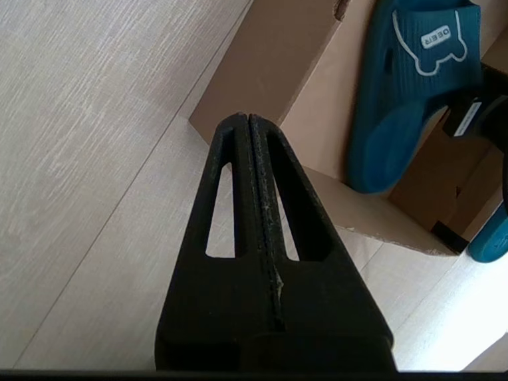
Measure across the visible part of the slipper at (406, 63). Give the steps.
Physical size ≈ 12.2 cm
Opposite edges: (363, 57), (481, 76)
Size in the image = √((481 − 363)² + (76 − 57)²) = 120 px
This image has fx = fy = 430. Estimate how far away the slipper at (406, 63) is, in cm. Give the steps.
Depth = focal length × physical size / size in the image = 430 × 12.2 / 120 = 43.7 cm
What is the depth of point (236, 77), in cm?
36.1
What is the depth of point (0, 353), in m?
0.421
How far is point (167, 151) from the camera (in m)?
0.403
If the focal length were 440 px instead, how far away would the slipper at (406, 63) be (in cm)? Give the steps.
Depth = focal length × physical size / size in the image = 440 × 12.2 / 120 = 44.7 cm
